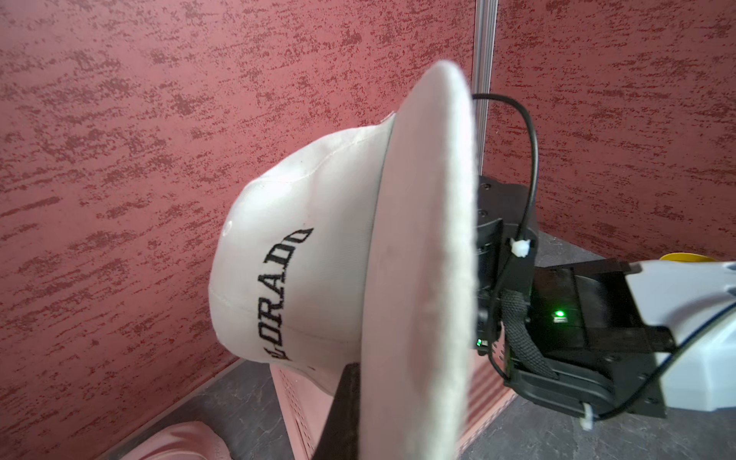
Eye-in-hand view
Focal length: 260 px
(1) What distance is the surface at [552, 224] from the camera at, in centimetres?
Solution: Approx. 69.1 centimetres
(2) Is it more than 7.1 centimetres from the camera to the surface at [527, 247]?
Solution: Yes
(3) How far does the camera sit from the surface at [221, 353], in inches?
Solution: Approx. 20.9 inches
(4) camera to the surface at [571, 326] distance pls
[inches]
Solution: Approx. 6.8 inches
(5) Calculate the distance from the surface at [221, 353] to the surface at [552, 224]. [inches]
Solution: Approx. 33.3 inches
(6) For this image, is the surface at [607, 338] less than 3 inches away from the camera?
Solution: No
